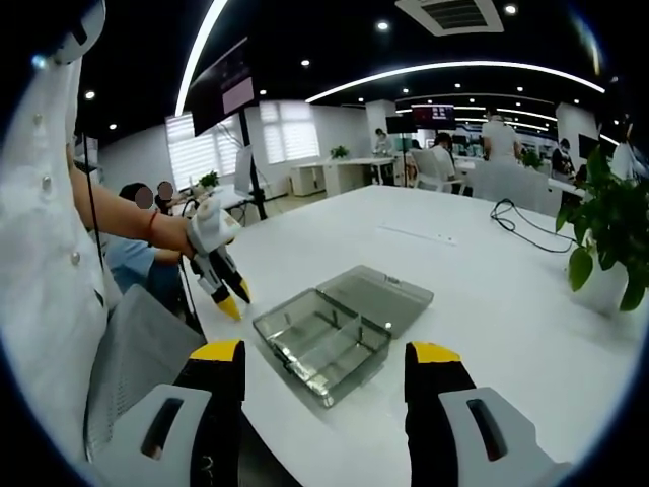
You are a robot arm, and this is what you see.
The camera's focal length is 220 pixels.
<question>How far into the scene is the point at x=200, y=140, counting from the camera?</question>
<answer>3950 millimeters.</answer>
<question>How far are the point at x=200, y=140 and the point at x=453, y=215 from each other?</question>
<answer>5291 millimeters.</answer>
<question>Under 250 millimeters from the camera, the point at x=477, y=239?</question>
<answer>No.</answer>
